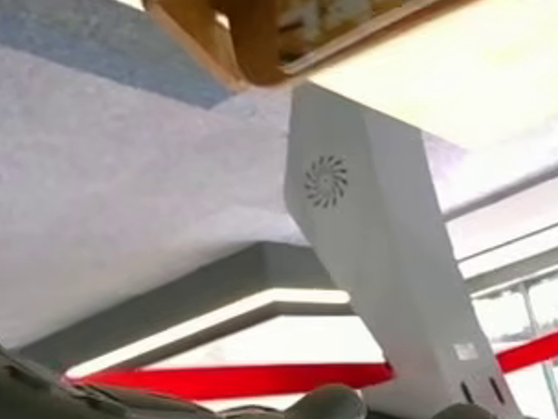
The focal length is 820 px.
**Tell me whether the surface at (355, 116) is closer to the camera than the surface at (267, 339).**
yep

**What's the distance to the surface at (241, 21) from the camera position?**
Maybe 0.7 ft.

**The surface at (542, 56) vs the surface at (292, 307): is the first one nearer the camera?**
yep

**Need depth of the surface at (261, 265) from the camera.**
I'd estimate 11.8 ft.

**In this picture, how far from the camera is the surface at (309, 157)?**
It's 5.3 ft away.

**How distant is the surface at (292, 307) from the surface at (267, 339)?**
It's about 0.6 ft.

**Let me check the distance from the surface at (542, 56) to the surface at (309, 157).**
Straight line: 3.5 ft.

